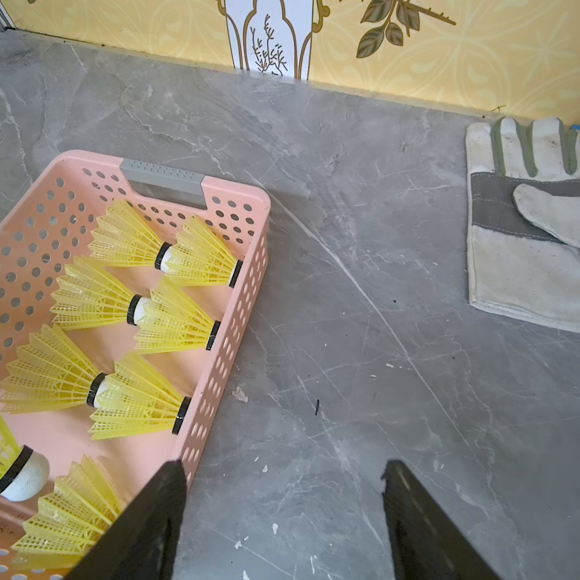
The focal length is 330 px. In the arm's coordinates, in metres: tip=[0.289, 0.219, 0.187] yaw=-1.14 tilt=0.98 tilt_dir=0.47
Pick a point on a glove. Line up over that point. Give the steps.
Glove: pixel (530, 240)
Where the gripper would land: (290, 485)
Offset right in the picture ~ 0.249 m
Offset up in the picture ~ 0.210 m
Picture right, in the arm's axes = (cos(yaw), sin(yaw)) = (cos(-1.14), sin(-1.14)) = (0.418, -0.909)
Picture up, in the arm's axes = (-sin(yaw), cos(yaw)) = (0.909, 0.418)
Move = offset right * picture right + offset up * picture up = 0.249 * (0.418, -0.909) + 0.210 * (0.909, 0.418) = (0.295, -0.139) m
New position = tip + move = (0.289, 0.219) + (0.295, -0.139) = (0.584, 0.080) m
Length of the move = sqrt(0.295**2 + (-0.139)**2) = 0.326 m
Lined up before the move (within 0.02 m)? 0.326 >= 0.02, so no
